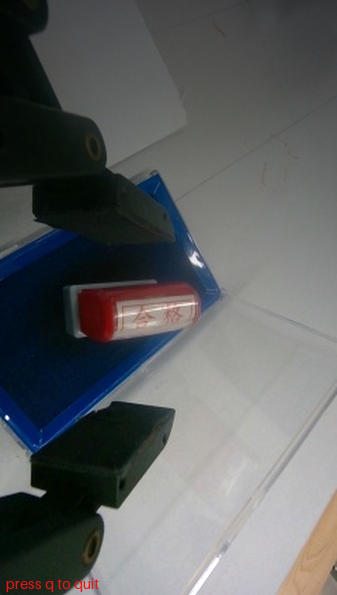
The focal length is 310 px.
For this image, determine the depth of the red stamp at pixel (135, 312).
Roughly 11.0 cm.

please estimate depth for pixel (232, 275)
Roughly 21.8 cm.

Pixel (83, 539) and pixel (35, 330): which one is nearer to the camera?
Pixel (83, 539).

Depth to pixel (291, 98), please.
Roughly 24.9 cm.

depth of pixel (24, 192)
Roughly 15.0 cm.

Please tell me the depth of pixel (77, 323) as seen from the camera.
Roughly 13.1 cm.

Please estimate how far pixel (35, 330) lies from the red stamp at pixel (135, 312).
Roughly 5.8 cm.

